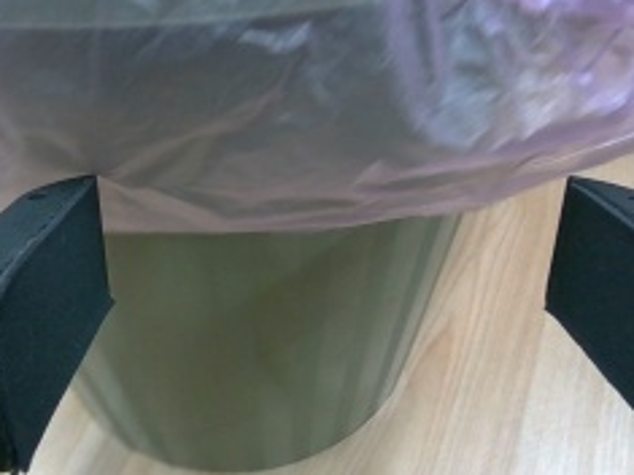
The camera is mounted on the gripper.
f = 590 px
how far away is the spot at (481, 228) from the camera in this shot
That's 324 millimeters.
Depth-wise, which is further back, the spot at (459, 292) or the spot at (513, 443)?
the spot at (459, 292)
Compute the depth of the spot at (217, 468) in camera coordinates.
I'd estimate 222 millimeters.
